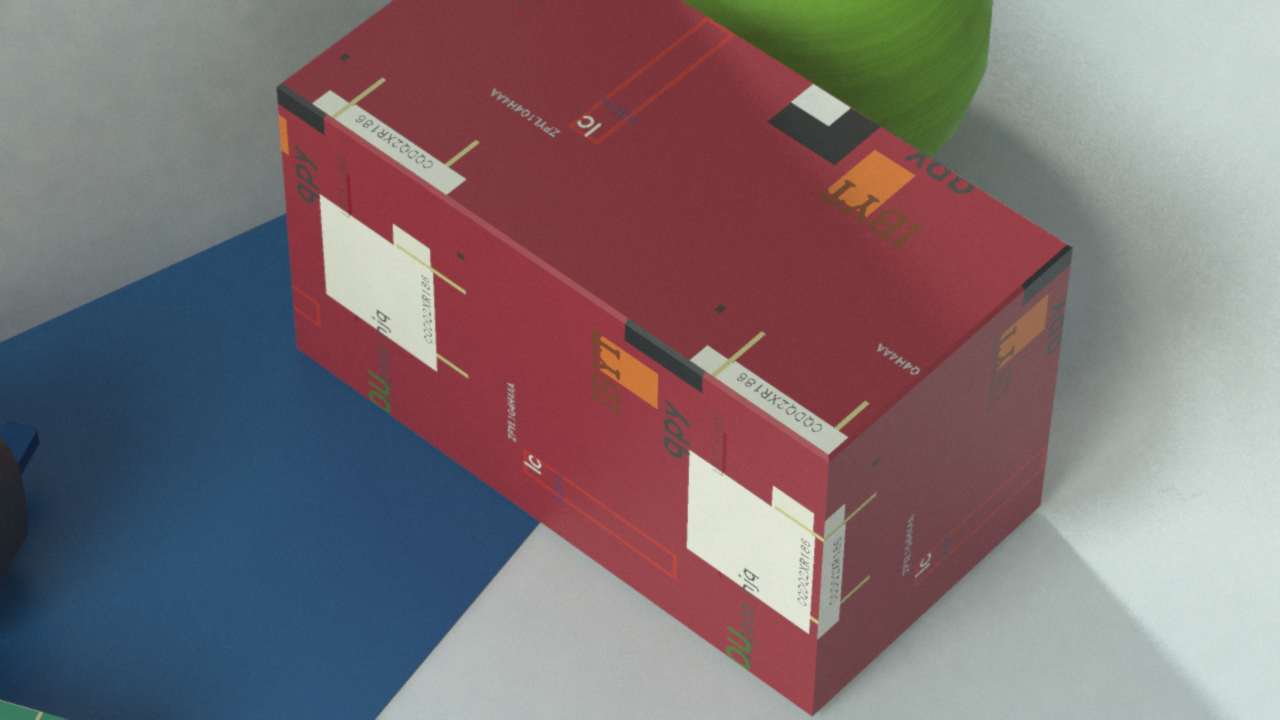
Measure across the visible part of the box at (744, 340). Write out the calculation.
Real size: about 15.2 cm
Edge pixels: (332, 45), (1011, 531)
Apparent size = sqrt((1011 - 332)^2 + (531 - 45)^2) = 835 px
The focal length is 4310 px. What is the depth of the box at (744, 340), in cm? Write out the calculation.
Depth = focal length * real size / apparent size = 4310 * 15.2 / 835 = 78.5 cm
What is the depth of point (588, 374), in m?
0.75
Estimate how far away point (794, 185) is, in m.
0.75
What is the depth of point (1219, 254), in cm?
83.8
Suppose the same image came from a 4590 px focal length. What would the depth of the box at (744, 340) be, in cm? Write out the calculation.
Depth = focal length * real size / apparent size = 4590 * 15.2 / 835 = 83.6 cm
